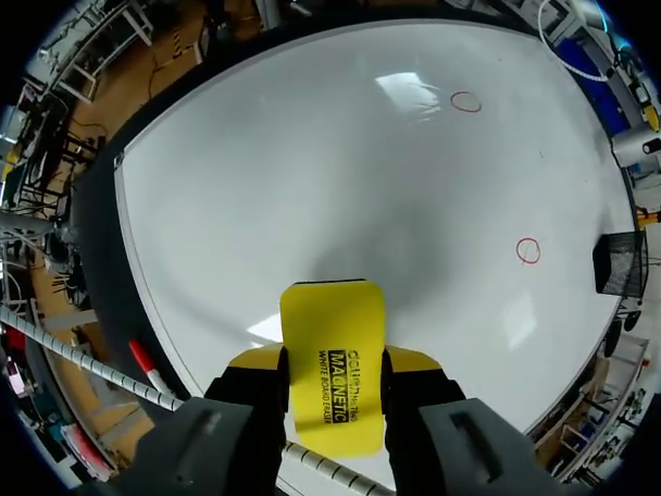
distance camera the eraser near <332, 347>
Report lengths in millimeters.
90 millimeters

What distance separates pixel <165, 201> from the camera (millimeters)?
170 millimeters

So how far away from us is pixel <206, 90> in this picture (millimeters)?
176 millimeters

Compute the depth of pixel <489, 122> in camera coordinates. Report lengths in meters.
0.166 meters

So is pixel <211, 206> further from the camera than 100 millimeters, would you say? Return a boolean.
true

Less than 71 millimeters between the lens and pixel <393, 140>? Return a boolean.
false

